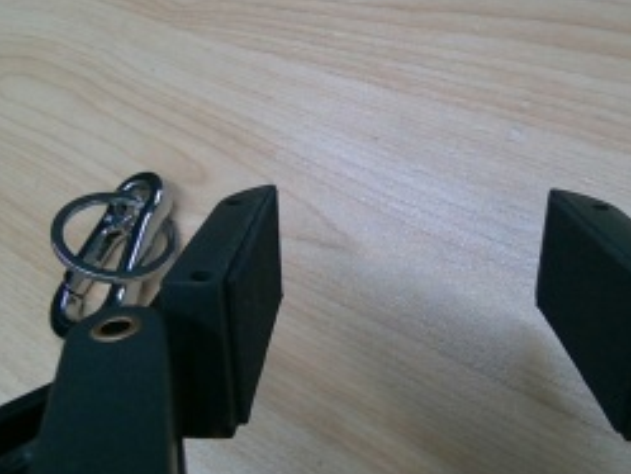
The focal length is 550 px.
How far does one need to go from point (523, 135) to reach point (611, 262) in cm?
7.2

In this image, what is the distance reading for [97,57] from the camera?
7.76 inches

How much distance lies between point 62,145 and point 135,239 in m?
0.057

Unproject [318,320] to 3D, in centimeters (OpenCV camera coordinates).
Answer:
(0.1, 1.9, 13.0)

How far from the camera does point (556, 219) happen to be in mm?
90

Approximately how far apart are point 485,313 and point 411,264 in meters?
0.021

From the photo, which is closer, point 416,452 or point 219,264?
point 219,264

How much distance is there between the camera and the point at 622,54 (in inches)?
5.64

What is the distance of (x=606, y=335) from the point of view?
0.076 meters

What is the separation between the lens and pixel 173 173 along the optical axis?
0.163 metres

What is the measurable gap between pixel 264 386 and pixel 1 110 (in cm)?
14.1

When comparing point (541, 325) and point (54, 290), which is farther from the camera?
point (54, 290)

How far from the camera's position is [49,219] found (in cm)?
16.7

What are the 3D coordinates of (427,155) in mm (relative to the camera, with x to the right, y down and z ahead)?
(30, -22, 144)

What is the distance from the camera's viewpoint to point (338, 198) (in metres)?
0.145

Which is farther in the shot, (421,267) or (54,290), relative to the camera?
(54,290)

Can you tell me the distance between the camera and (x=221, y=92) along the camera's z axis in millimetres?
174

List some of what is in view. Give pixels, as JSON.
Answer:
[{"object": "key ring", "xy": [110, 249]}]
